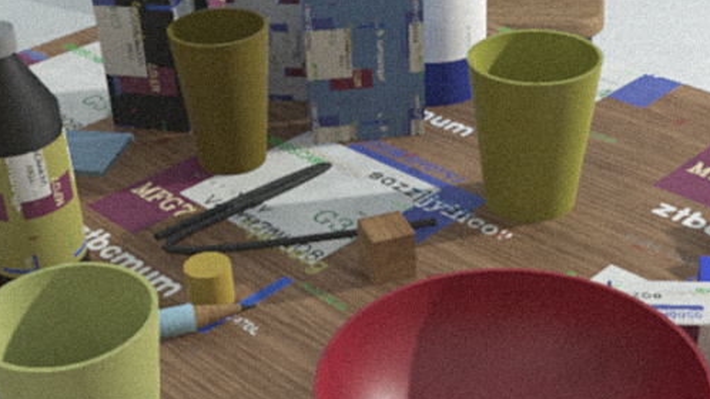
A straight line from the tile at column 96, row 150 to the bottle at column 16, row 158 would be 21.4 cm long.
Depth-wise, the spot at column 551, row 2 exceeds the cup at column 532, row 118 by 100.2 cm.
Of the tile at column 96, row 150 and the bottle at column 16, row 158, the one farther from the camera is the tile.
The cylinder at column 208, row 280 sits 73.0 cm from the camera.
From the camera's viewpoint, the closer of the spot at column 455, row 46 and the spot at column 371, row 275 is the spot at column 371, row 275.
